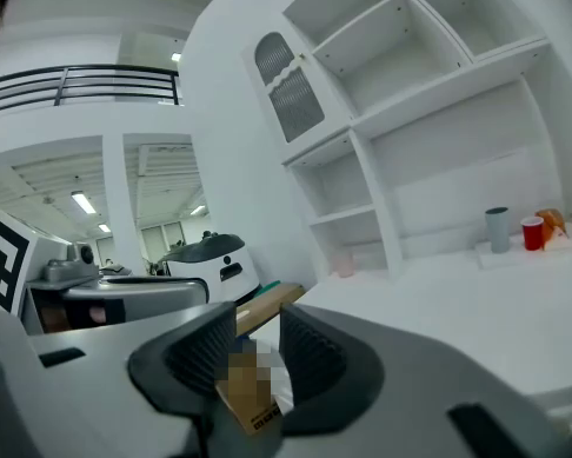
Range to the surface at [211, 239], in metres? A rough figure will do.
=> 1.02
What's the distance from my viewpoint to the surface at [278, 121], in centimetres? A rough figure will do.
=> 64
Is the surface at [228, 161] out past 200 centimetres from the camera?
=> no
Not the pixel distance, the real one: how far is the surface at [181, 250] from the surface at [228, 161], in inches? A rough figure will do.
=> 32
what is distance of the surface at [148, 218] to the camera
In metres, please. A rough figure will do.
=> 3.60
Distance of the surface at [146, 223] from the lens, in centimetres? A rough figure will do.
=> 367
